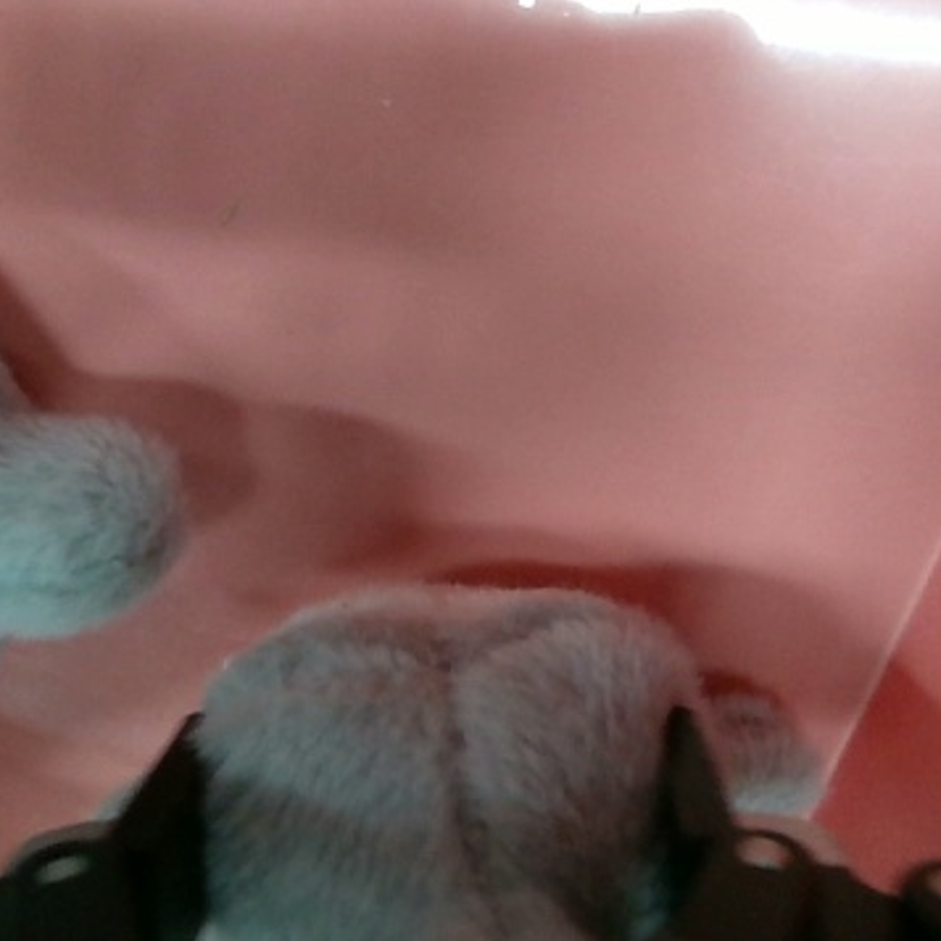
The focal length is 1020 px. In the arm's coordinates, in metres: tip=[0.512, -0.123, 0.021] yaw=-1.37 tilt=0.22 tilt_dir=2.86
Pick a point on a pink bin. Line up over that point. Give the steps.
Pink bin: pixel (749, 191)
Spot straight below the gripper: (459, 673)
Gap right in the image ≈ 0.047 m
Gap up in the image ≈ 0.087 m
Image right, in the arm's axes = (cos(yaw), sin(yaw)) = (cos(-1.37), sin(-1.37)) = (0.199, -0.980)
Image up, in the arm's axes = (-sin(yaw), cos(yaw)) = (0.980, 0.199)
Move = gap right × image right + gap up × image up = 0.047 × (0.199, -0.980) + 0.087 × (0.980, 0.199) = (0.095, -0.029) m
New position = tip + move = (0.512, -0.123) + (0.095, -0.029) = (0.607, -0.152) m
Distance to move = √(0.095² + (-0.029)²) = 0.099 m
Lined up before moving (within 0.02 m)? 0.099 ≥ 0.02, so no
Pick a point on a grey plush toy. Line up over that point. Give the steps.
Grey plush toy: pixel (433, 760)
Spot straight below the gripper: (459, 673)
Gap right in the image ≈ 0.006 m, after correcting for the viewing angle (in raw pixels, the point is left of the landing spot)
Gap up in the image ≈ 0.024 m, after correcting for the viewing angle (in raw pixels, the point is below the landing spot)
Image right, in the arm's axes = (cos(yaw), sin(yaw)) = (cos(-1.37), sin(-1.37)) = (0.199, -0.980)
Image up, in the arm's axes = (-sin(yaw), cos(yaw)) = (0.980, 0.199)
Move = gap right × image right + gap up × image up = 0.006 × (0.199, -0.980) + 0.024 × (0.980, 0.199) = (0.025, -0.001) m
New position = tip + move = (0.512, -0.123) + (0.025, -0.001) = (0.537, -0.124) m
Distance to move = √(0.025² + (-0.001)²) = 0.025 m
Lined up before moving (within 0.02 m)? 0.025 ≥ 0.02, so no
